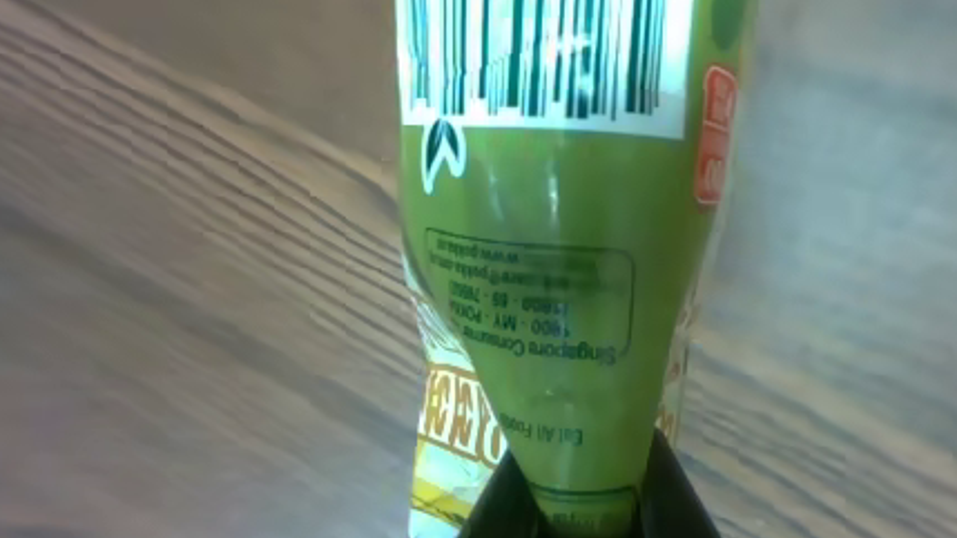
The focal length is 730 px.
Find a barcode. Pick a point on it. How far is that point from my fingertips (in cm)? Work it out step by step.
Where the fingertips would meet: at (587, 468), depth ≈ 9.5 cm
Barcode: at (543, 7), depth ≈ 7.3 cm
Forward = object depth - fingertip depth = 7.3 - 9.5 = -2.2 cm
Right of the fingertips ≈ -0.4 cm
Down from the fingertips ≈ -5.4 cm
Distance = √(forward² + right² + down²) = √((-2.2)² + (-0.4)² + (-5.4)²) = 5.8 cm
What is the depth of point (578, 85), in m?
0.073
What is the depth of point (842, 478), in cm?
21.5
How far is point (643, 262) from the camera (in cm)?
7.6
